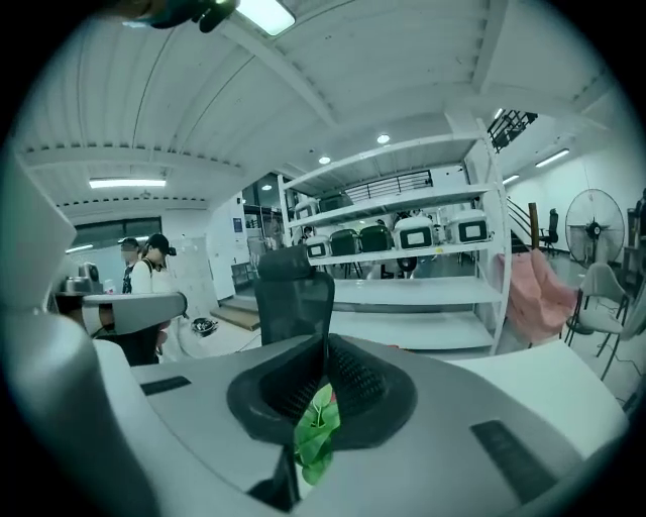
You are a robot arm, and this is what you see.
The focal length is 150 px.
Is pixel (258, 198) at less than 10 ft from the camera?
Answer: nope
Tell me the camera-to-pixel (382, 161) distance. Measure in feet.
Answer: 3.9 ft
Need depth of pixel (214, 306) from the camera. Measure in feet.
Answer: 10.3 ft
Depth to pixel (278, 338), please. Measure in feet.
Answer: 2.6 ft
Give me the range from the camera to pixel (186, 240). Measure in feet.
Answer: 8.8 ft
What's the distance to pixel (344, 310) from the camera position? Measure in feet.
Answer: 7.0 ft
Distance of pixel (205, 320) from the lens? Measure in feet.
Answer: 7.8 ft
